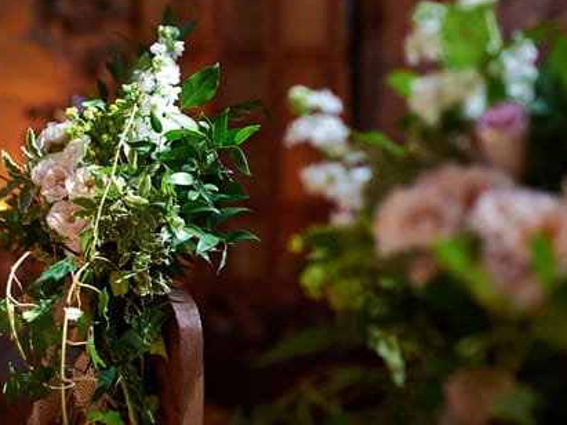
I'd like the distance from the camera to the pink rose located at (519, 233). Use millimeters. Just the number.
902

